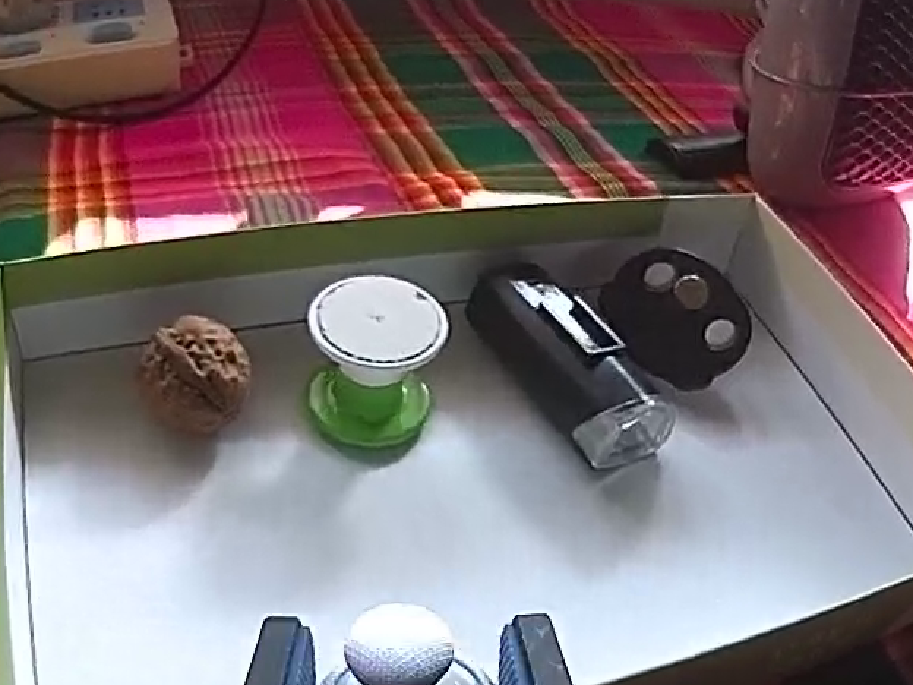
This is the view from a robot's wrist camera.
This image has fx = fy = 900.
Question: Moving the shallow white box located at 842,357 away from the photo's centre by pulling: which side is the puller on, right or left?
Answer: Right.

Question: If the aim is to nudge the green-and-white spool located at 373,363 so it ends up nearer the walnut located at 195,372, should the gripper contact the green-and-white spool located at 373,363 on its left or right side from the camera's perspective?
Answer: Right.

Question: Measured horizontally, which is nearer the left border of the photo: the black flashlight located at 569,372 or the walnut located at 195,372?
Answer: The walnut.

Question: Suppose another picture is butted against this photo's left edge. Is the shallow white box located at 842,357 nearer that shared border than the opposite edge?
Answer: No.

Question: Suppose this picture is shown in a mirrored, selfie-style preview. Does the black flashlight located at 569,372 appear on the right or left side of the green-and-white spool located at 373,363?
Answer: Left.

